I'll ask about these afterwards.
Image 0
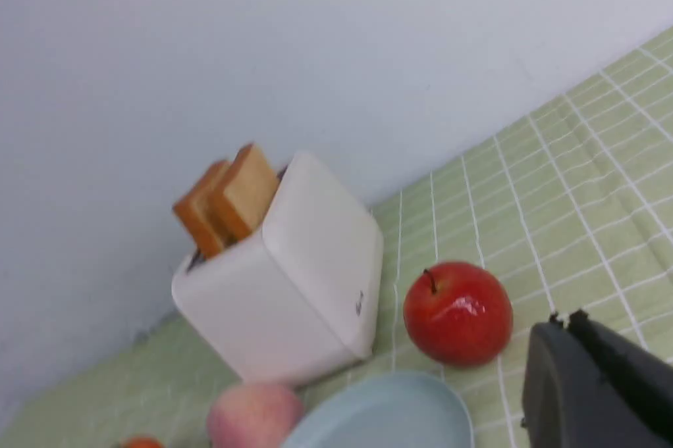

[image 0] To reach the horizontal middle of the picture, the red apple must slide left.
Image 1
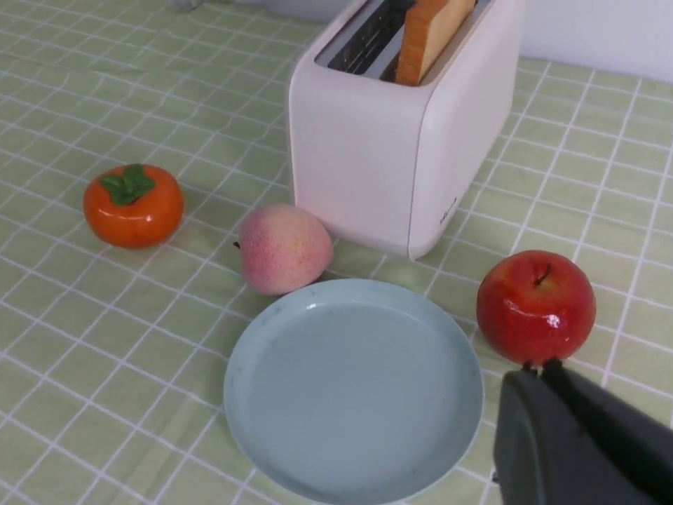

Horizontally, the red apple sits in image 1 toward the right.
